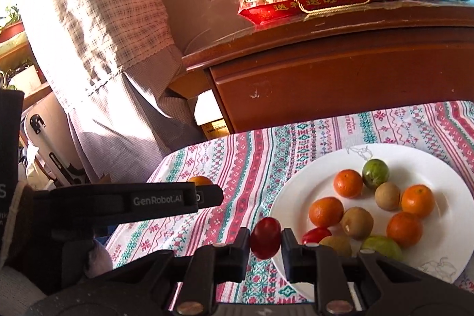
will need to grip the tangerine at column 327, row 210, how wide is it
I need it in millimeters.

32

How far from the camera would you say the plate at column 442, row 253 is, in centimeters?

16.0

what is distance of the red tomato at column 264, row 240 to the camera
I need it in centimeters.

13.1

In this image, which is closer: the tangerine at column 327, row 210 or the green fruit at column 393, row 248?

green fruit

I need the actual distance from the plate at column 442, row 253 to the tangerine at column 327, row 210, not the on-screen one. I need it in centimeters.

10.9

